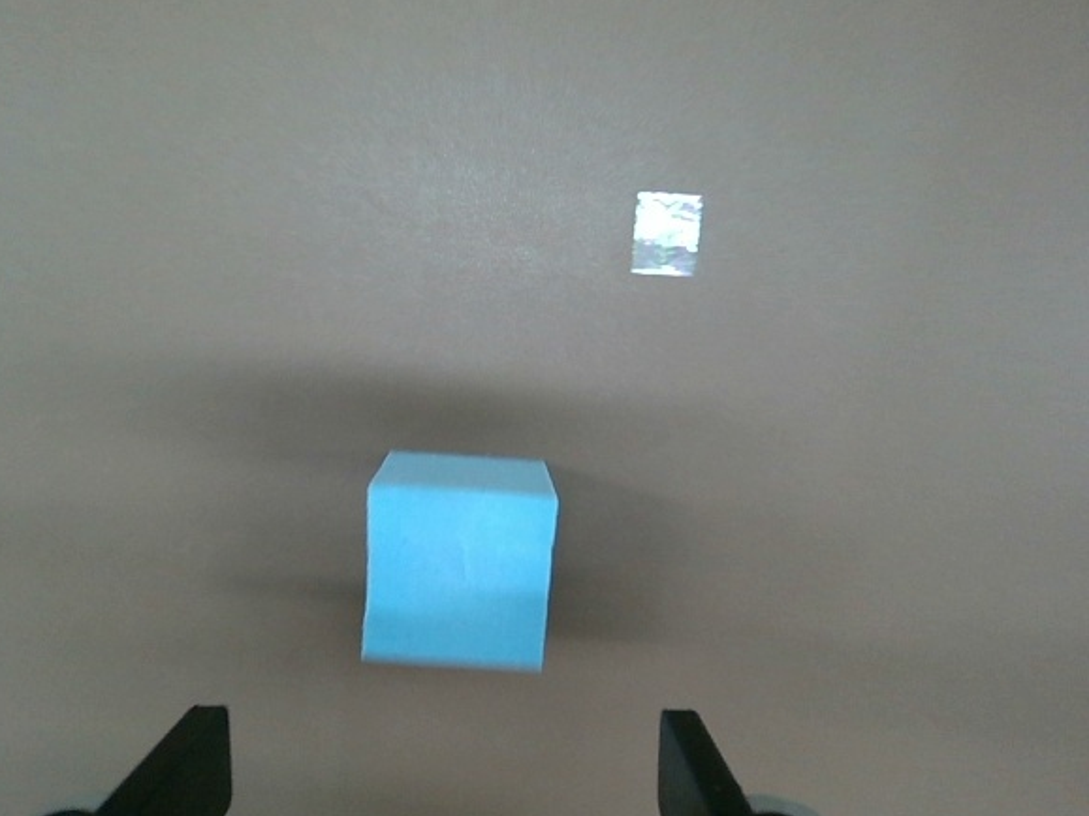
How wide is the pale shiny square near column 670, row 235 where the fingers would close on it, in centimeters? 2.6
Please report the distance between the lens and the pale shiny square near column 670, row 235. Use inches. 11.0
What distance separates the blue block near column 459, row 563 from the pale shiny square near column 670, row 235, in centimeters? 15.0
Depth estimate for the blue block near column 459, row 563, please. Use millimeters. 233
